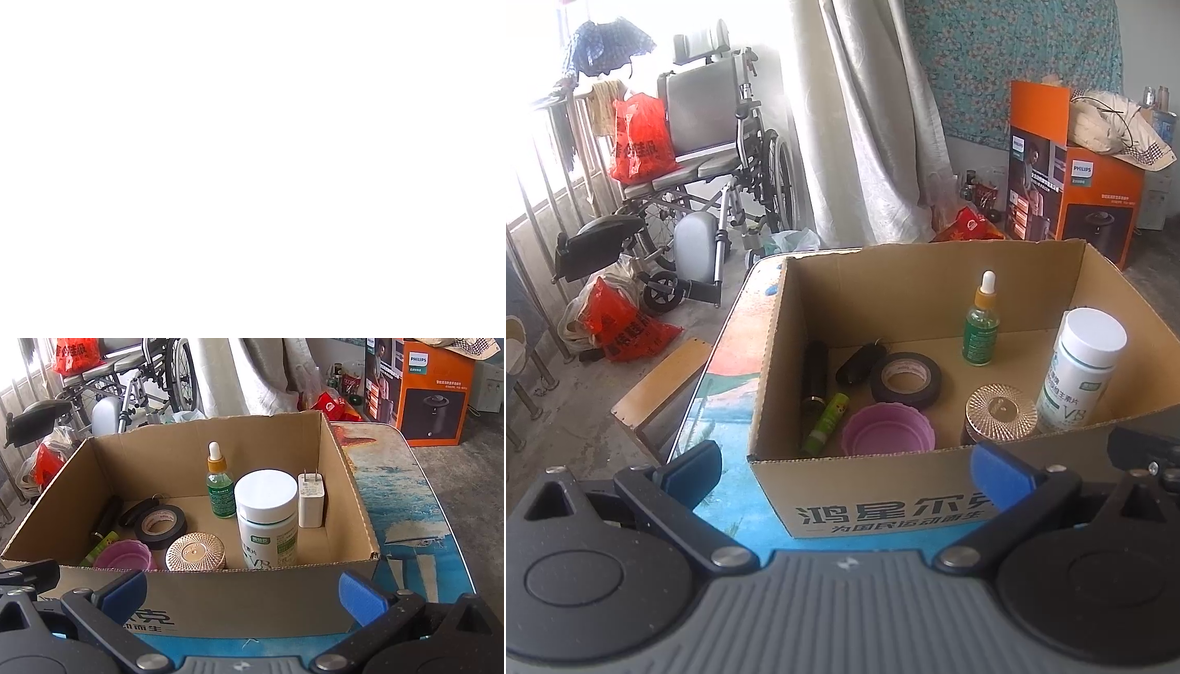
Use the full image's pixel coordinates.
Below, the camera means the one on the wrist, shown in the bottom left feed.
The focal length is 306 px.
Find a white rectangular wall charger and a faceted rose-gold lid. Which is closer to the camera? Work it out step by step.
White rectangular wall charger: pixel (311, 504), depth ~ 34.0 cm
Faceted rose-gold lid: pixel (195, 552), depth ~ 29.5 cm
Compare the depths: 29.5 < 34.0
Closer: faceted rose-gold lid
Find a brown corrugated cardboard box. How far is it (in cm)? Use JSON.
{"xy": [197, 603], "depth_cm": 21.6}
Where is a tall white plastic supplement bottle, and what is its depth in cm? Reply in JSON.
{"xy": [267, 524], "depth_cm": 24.7}
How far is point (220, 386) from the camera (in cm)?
133.3
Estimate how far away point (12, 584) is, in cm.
11.4
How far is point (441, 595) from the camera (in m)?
0.260
